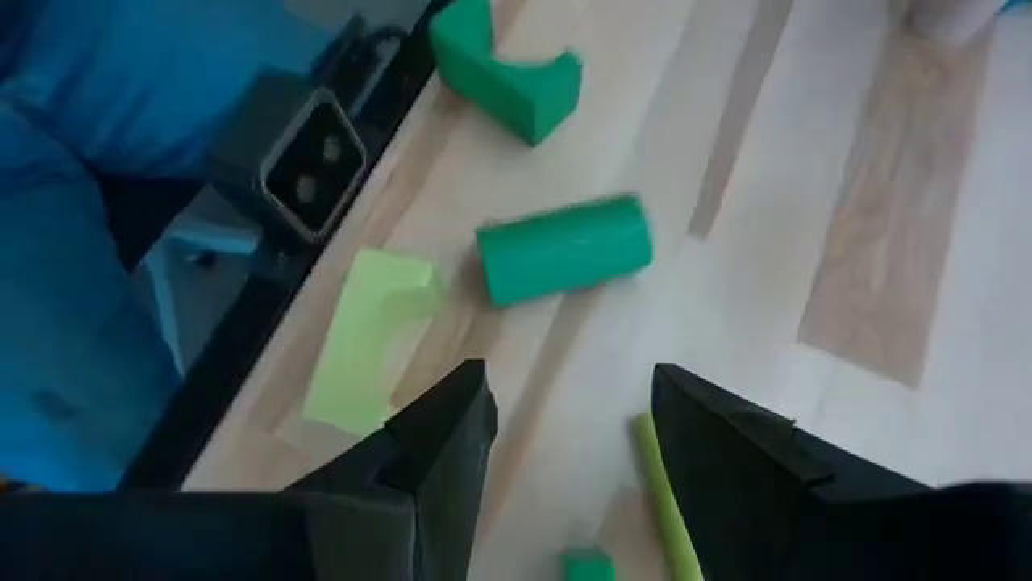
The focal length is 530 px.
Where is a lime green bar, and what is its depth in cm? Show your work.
Location: (392, 292)
Opposite edges: (340, 427), (406, 257)
Span in pixels = √((406 - 340)² + (427 - 257)²) = 182 px
Real span ≈ 5.9 cm
Depth = focal length · real span / span in pixels = 530 · 5.9 / 182 = 17.2 cm
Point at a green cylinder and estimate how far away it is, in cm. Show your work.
Location: (571, 247)
Opposite edges: (484, 269), (649, 229)
Span in pixels = √((649 - 484)² + (269 - 229)²) = 170 px
Real span ≈ 6.0 cm
Depth = focal length · real span / span in pixels = 530 · 6.0 / 170 = 18.7 cm
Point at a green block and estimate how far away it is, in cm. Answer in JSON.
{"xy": [524, 91], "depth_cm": 20.2}
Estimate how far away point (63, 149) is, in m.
0.531
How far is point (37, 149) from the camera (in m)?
0.513
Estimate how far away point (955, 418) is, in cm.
18.7
